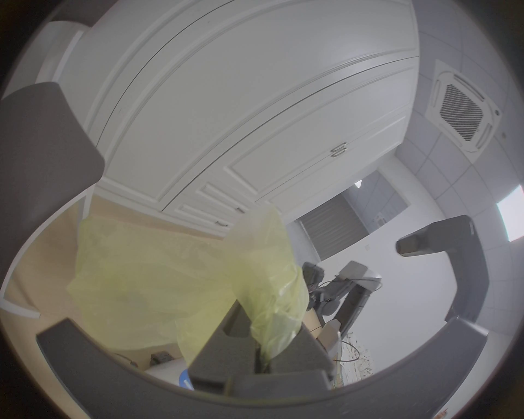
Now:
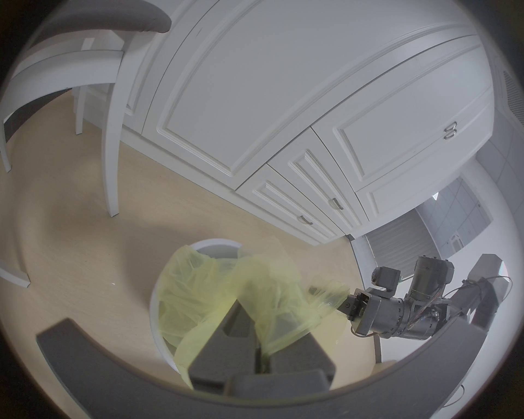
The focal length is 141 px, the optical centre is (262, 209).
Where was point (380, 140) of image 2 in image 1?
[265, 168]
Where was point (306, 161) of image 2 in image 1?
[208, 188]
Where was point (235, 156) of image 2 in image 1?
[158, 190]
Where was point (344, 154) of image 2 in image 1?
[236, 181]
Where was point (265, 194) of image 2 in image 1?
[184, 211]
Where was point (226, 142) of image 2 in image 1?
[150, 182]
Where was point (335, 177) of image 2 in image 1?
[234, 195]
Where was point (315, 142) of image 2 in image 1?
[212, 177]
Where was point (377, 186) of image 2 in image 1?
[272, 195]
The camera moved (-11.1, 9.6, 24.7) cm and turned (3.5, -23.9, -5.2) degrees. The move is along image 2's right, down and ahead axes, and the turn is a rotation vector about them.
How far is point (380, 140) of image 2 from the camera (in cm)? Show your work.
Same point in image 1: (265, 168)
Lens distortion: too large to triangulate
Estimated depth ≈ 37.2 cm
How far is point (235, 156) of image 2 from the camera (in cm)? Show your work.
Same point in image 1: (158, 190)
Lens distortion: too large to triangulate
Estimated depth ≈ 44.5 cm
